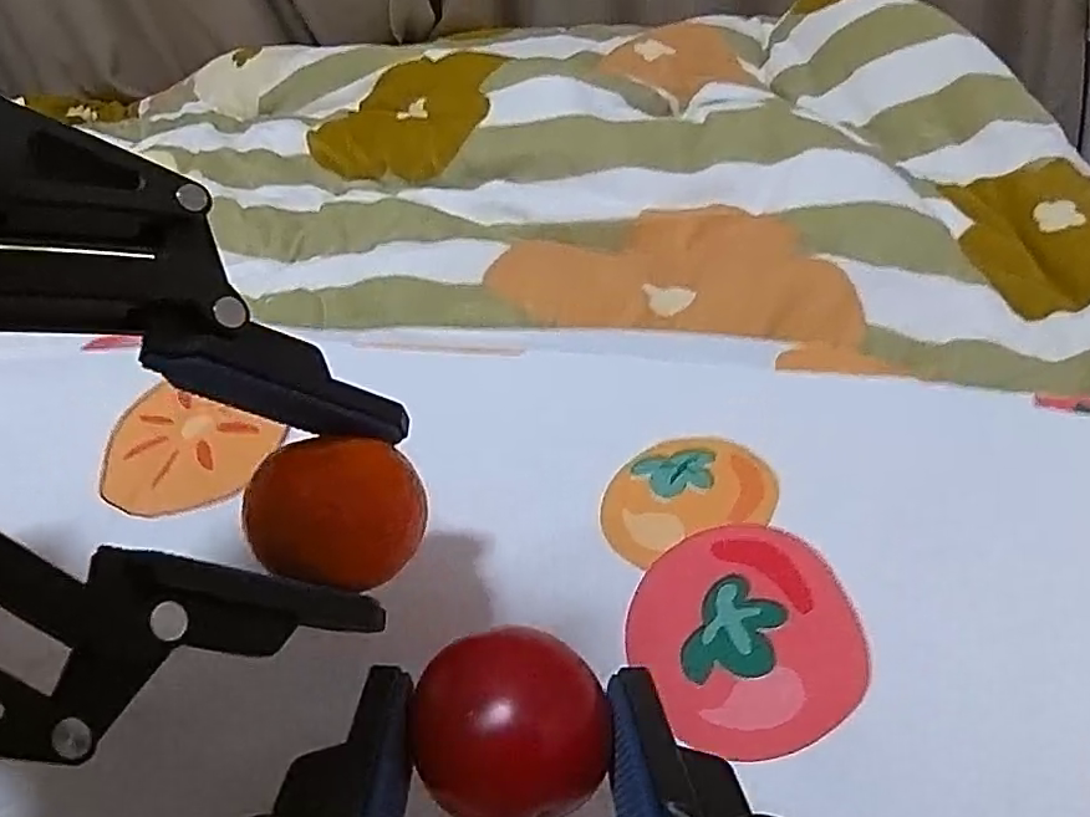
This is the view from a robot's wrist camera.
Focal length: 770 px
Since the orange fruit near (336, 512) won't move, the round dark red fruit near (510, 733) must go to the left in the image to meet it.
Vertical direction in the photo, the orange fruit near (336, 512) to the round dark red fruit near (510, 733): down.
